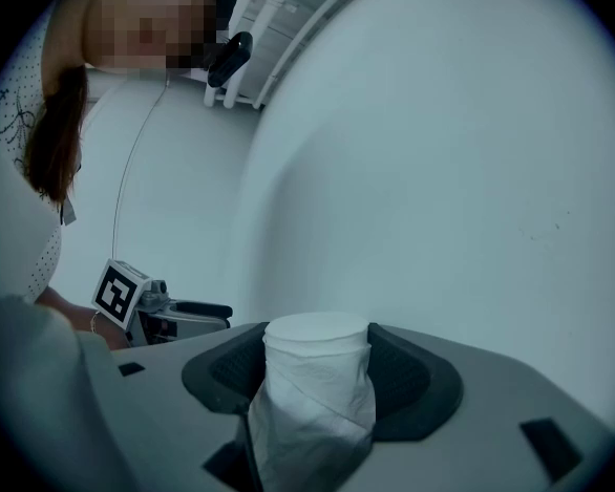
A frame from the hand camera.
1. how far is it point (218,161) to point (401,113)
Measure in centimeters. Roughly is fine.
around 129 cm
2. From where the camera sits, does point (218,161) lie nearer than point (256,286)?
no
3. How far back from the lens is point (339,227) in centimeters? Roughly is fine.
around 15 cm
